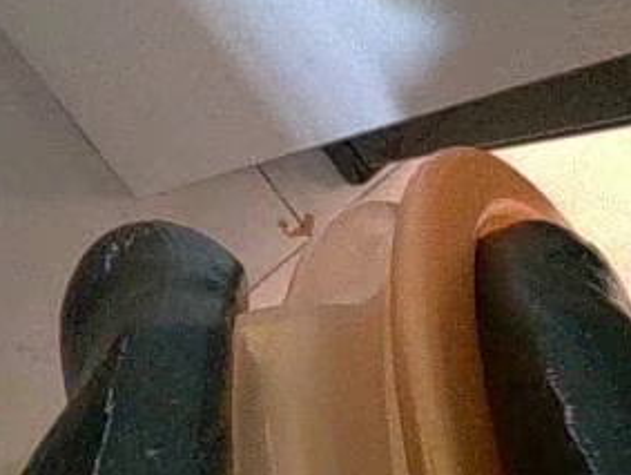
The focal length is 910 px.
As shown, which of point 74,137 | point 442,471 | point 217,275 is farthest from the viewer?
point 74,137

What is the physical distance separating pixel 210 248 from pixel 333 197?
61.4 cm

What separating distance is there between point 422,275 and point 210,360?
0.067 ft

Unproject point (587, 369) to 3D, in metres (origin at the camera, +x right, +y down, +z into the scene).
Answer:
(0.021, 0.010, 0.071)

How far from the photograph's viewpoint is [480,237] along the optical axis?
93 millimetres

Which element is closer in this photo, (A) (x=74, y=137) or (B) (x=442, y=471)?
(B) (x=442, y=471)

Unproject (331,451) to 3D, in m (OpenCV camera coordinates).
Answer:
(0.001, 0.017, 0.073)

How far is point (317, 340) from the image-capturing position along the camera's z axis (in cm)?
8.0

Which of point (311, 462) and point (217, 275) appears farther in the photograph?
point (217, 275)

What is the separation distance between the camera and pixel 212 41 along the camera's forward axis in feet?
1.026

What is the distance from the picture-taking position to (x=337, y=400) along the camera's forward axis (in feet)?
0.246

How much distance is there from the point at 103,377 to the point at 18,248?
1.954 feet

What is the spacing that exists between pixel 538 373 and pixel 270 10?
0.660 ft

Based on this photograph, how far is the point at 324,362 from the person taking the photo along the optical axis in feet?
0.256

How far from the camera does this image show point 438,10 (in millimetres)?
192

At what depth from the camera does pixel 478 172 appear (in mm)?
111

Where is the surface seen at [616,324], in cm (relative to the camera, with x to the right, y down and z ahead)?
(2.6, 0.7, 7.8)

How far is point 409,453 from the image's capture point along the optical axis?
0.070 meters

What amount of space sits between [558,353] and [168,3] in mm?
273

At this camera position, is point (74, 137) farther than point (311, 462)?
Yes

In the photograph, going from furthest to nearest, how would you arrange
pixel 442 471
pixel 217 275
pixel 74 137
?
pixel 74 137 → pixel 217 275 → pixel 442 471

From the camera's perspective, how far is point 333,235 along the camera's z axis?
10.7 centimetres

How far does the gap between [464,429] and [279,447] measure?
15mm
